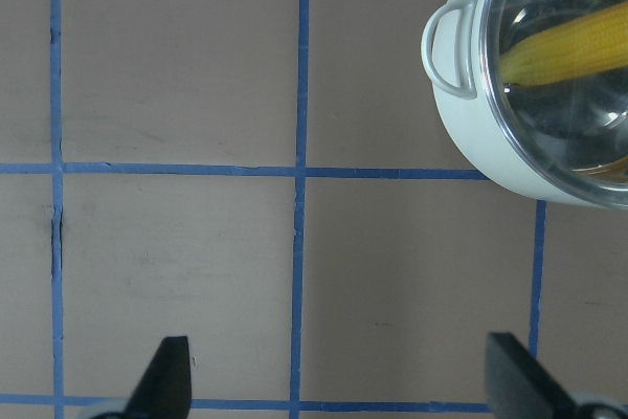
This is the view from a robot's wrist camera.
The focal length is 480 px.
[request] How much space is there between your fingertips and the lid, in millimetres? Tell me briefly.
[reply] The lid sits 378 mm from the gripper's fingertips.
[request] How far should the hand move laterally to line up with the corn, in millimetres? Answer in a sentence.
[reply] The horizontal offset in the image from the tool tip to the corn is 215 mm to the right.
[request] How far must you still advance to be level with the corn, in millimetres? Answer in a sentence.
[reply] Depth-wise, along the approach, the corn lies in front of the fingers by 233 mm.
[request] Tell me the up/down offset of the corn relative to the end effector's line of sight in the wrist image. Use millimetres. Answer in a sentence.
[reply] From the hand camera's perspective, the corn is offset from the gripper centerline by 132 mm up.
